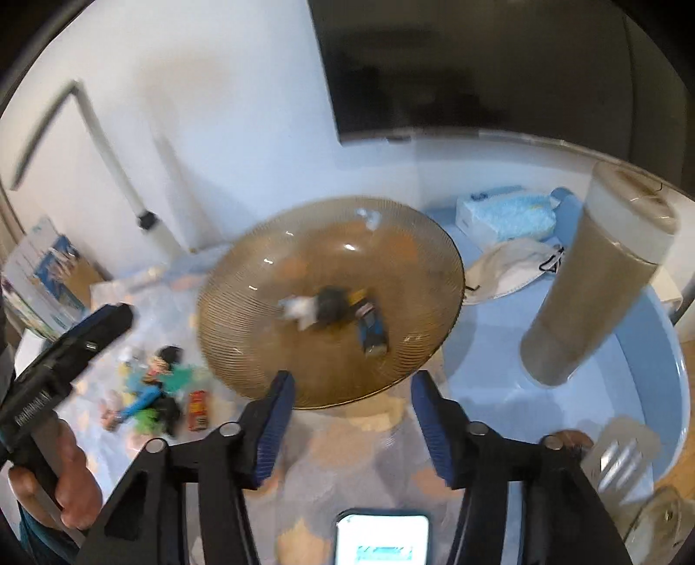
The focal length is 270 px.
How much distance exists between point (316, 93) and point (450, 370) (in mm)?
378

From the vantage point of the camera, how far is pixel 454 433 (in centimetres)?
7.1

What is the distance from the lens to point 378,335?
273 millimetres

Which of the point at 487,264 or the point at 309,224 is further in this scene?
the point at 309,224

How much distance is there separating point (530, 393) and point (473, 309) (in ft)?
0.386

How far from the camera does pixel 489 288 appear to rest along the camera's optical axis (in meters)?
0.293

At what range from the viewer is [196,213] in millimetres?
411

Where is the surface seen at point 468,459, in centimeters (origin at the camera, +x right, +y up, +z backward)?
(3.3, -4.4, -6.2)

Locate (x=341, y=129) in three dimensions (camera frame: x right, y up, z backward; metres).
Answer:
(-0.010, 0.183, -0.236)

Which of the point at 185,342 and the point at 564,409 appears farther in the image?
the point at 185,342

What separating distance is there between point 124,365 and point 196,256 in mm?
212

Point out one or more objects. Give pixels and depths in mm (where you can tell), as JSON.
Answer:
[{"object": "tumbler", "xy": [599, 278]}, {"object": "phone", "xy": [382, 539]}, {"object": "patterned table", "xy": [360, 469], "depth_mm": 199}, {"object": "bowl", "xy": [260, 278], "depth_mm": 333}]

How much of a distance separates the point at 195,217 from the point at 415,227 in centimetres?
38.9

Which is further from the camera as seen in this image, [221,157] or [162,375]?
[221,157]

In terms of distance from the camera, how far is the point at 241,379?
221mm

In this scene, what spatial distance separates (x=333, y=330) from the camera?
11.54 inches

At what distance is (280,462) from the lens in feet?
0.690

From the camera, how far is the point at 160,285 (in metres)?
0.390
